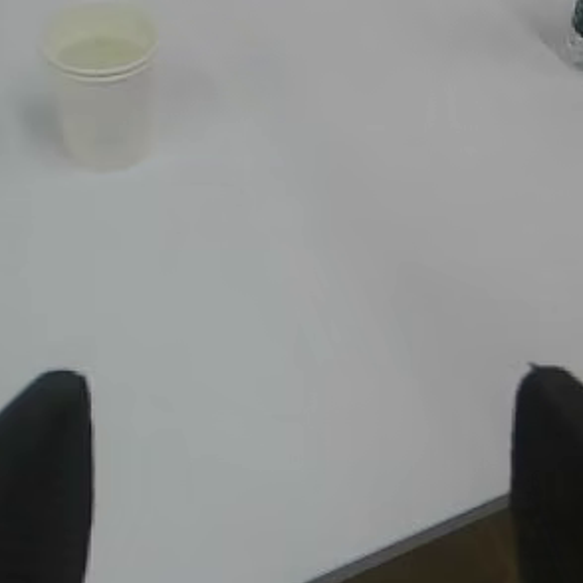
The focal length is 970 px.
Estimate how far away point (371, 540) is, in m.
0.440
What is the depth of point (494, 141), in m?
0.645
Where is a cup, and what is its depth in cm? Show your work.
Pixel: (98, 44)
Edge pixels: (99, 2), (99, 169)
Span in pixels = 169 - 2 = 167 px
Real span ~ 10.3 cm
Distance = focal length * real span / span in pixels = 970 * 10.3 / 167 = 59.8 cm
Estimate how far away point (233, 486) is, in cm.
45.3
